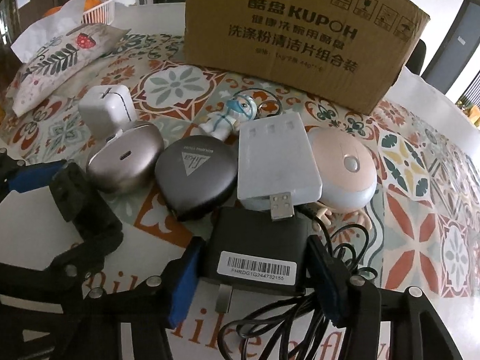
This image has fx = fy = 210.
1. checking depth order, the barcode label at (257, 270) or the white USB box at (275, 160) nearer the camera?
the barcode label
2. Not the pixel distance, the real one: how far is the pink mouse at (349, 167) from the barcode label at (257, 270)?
about 0.090 metres
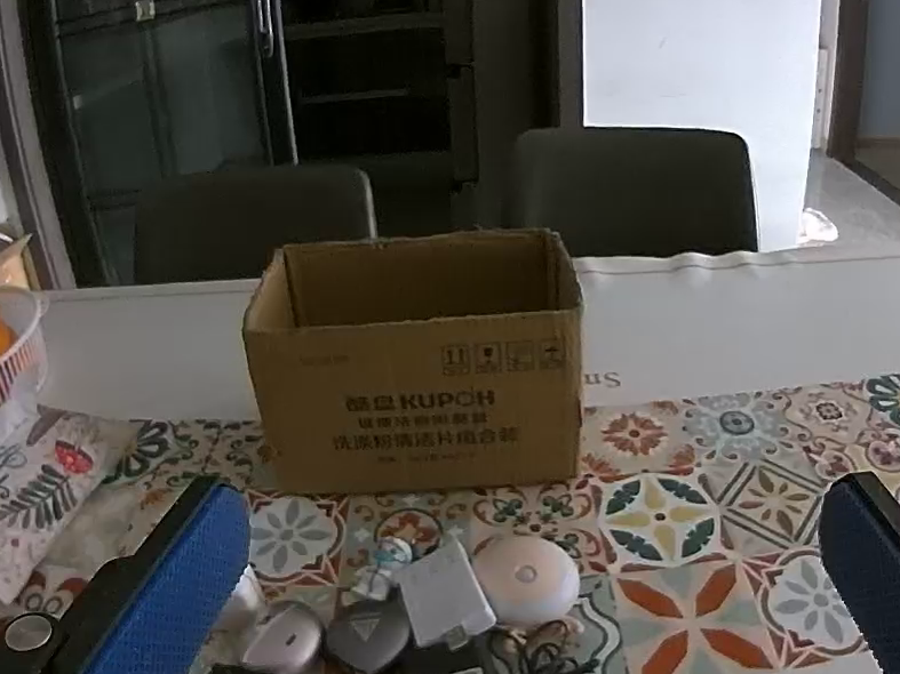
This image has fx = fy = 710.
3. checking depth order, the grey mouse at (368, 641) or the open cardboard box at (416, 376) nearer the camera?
the grey mouse
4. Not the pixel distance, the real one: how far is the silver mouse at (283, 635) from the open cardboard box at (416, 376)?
about 0.194 metres
